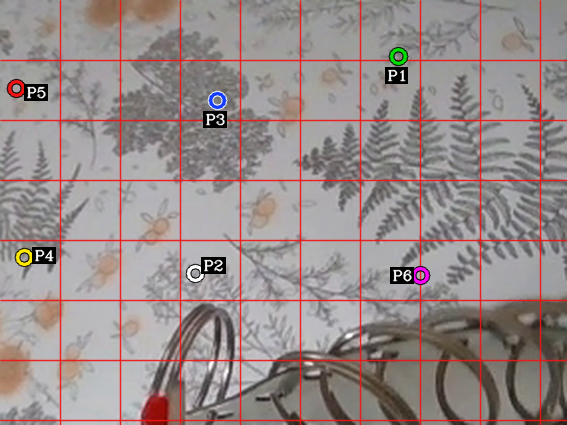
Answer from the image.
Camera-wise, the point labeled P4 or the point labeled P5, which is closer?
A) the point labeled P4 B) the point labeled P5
A
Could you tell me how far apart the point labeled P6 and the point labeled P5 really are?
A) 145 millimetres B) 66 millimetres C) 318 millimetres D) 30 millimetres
C
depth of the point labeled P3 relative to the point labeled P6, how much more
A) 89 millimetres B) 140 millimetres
A
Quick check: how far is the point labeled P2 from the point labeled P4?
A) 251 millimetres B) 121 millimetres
B
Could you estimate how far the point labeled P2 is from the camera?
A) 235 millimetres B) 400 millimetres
B
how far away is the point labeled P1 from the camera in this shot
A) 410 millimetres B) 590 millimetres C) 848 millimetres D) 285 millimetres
A
